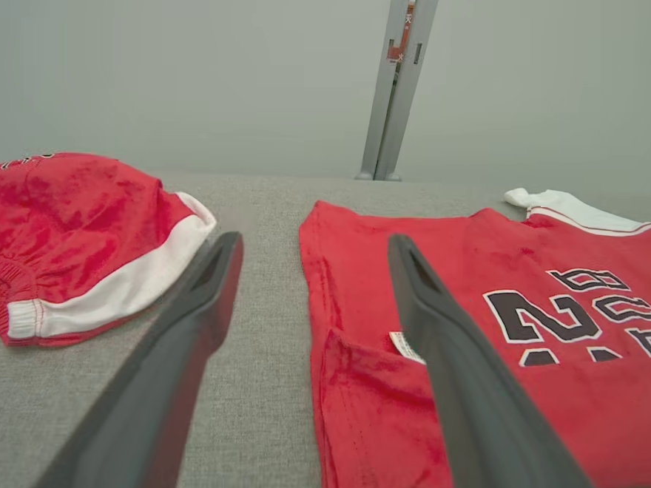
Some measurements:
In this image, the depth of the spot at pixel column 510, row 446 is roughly two inches.
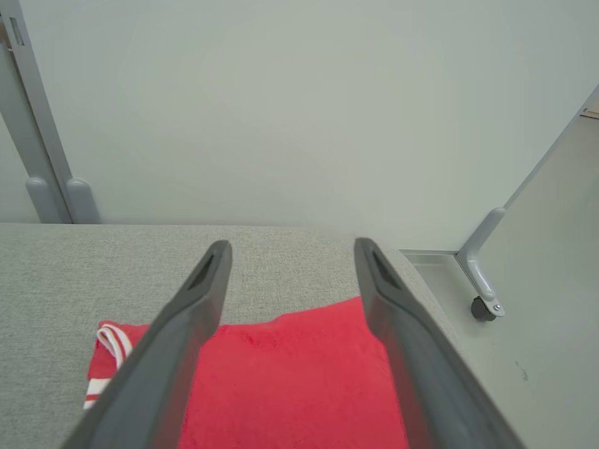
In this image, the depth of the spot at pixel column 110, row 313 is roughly ten inches.
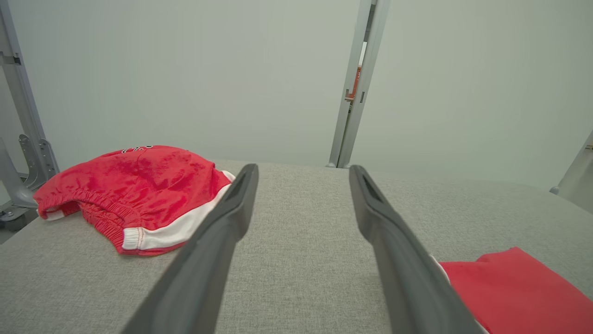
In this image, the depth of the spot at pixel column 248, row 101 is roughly twenty-eight inches.
